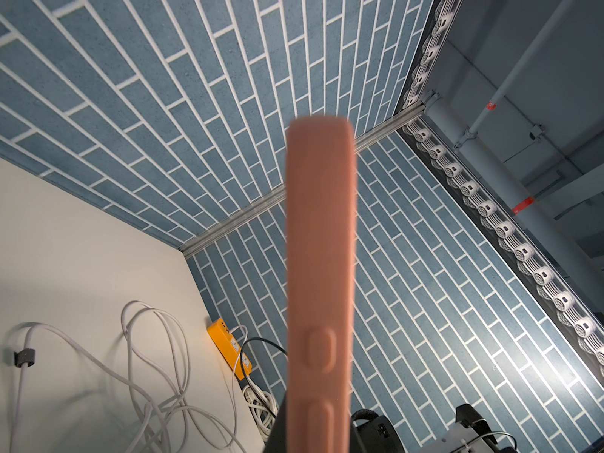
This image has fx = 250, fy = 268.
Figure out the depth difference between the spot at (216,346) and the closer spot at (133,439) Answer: 34.2 cm
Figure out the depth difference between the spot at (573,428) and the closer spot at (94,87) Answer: 20.4 cm
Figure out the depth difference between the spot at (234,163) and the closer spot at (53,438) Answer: 41.4 cm
